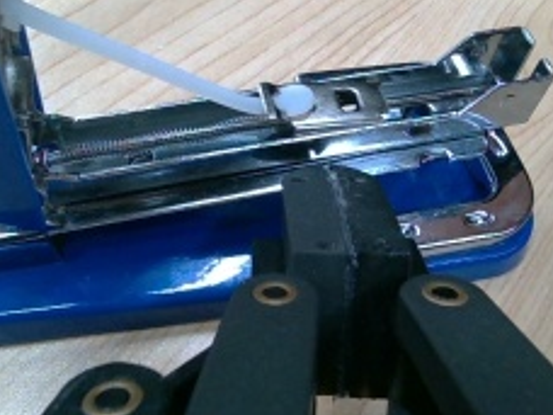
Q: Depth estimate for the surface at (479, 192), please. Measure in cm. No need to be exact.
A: 12cm
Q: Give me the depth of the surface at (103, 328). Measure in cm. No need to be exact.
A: 11cm
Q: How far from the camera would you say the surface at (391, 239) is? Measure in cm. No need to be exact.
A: 8cm
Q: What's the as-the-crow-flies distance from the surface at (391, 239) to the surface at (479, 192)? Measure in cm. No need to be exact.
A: 6cm
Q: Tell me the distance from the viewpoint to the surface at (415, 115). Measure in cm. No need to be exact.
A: 11cm
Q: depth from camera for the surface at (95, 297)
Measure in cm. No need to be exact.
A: 10cm
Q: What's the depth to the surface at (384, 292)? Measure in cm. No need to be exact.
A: 7cm
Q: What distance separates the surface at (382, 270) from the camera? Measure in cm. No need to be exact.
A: 7cm
